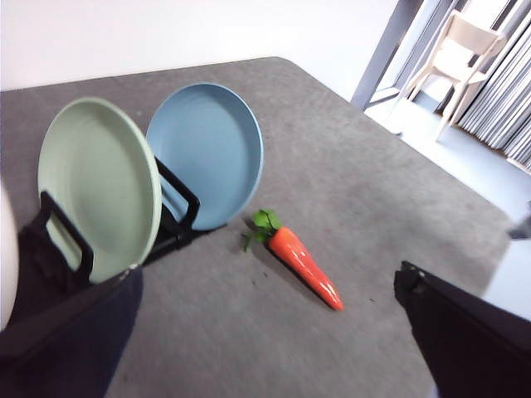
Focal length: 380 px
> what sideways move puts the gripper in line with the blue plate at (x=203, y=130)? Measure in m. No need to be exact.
left 0.10 meters
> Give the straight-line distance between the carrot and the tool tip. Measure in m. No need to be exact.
around 0.42 meters
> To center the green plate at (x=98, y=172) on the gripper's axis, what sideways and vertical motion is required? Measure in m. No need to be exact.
left 0.20 meters / down 0.05 meters
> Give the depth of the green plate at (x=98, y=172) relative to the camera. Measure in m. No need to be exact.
around 0.44 meters
